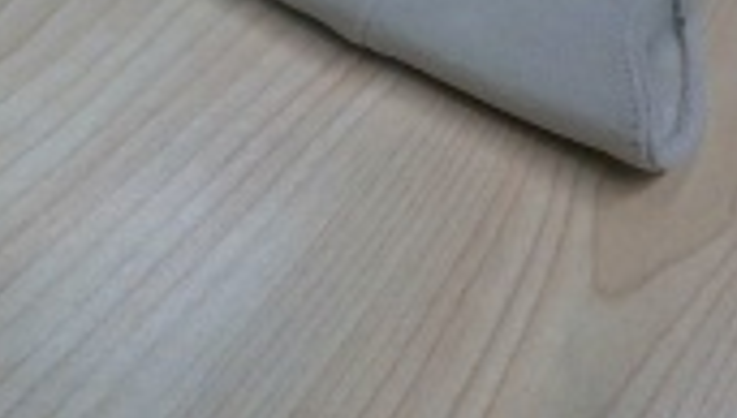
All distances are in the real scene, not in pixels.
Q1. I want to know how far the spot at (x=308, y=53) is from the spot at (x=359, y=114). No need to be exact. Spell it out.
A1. Two centimetres

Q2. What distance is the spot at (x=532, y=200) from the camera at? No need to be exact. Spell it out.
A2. Sixteen centimetres

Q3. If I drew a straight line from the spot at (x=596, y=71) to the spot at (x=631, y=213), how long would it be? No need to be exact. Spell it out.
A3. Three centimetres

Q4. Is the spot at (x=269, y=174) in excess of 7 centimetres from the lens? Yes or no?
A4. Yes

